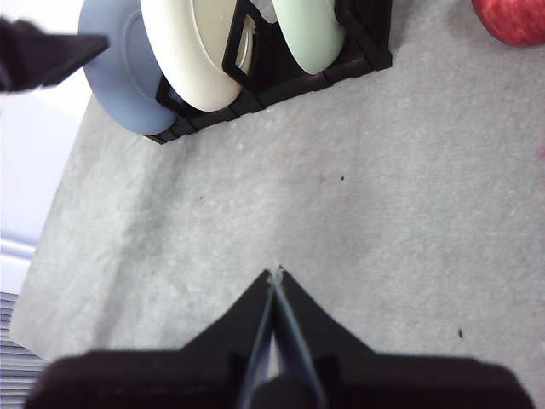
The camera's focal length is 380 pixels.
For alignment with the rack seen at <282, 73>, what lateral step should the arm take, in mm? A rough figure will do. 5 mm to the right.
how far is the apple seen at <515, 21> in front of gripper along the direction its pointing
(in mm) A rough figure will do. 170 mm.
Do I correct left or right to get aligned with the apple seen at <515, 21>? Right.
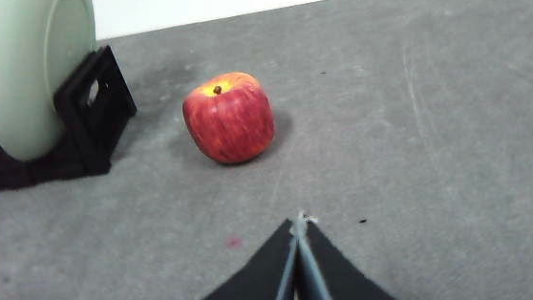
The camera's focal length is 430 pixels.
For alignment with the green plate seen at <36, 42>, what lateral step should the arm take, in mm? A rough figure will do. 198 mm to the left.
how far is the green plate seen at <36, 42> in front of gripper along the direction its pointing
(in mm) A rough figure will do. 214 mm.
